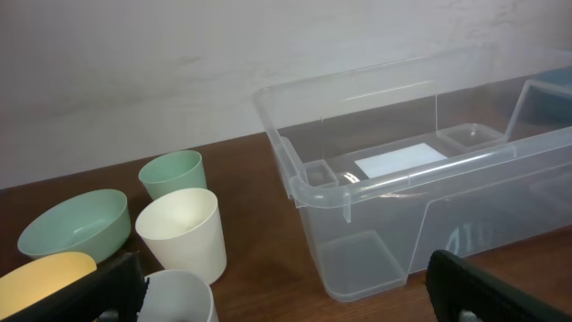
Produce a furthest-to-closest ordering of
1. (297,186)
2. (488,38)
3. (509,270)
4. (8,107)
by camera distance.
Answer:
(488,38), (8,107), (509,270), (297,186)

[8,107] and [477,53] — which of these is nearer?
[477,53]

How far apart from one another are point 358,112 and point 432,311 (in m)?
0.29

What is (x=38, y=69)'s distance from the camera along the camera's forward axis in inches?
19.85

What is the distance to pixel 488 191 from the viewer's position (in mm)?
232

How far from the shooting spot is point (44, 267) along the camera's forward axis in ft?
1.00

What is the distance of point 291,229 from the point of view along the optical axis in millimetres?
363

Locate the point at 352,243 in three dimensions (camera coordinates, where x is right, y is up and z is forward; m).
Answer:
(0.051, -0.064, 0.228)

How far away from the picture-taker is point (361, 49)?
0.59 metres

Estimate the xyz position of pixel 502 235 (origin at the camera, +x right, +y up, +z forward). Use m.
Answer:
(0.207, -0.071, 0.279)

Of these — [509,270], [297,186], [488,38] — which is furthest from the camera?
[488,38]

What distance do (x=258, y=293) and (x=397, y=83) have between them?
0.35 m

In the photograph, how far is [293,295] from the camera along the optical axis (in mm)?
283

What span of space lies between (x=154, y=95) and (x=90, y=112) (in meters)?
0.12

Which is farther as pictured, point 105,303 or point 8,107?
point 8,107

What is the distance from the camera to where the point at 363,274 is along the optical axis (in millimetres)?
254

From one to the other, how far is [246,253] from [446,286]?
0.28 meters

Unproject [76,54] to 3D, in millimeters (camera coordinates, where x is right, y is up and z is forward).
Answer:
(-357, 181, 504)

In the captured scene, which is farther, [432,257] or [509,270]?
[509,270]

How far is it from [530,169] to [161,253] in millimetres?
312

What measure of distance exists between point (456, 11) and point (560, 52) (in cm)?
29.3

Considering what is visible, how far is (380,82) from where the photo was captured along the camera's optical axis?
438 millimetres

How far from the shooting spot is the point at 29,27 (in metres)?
0.48
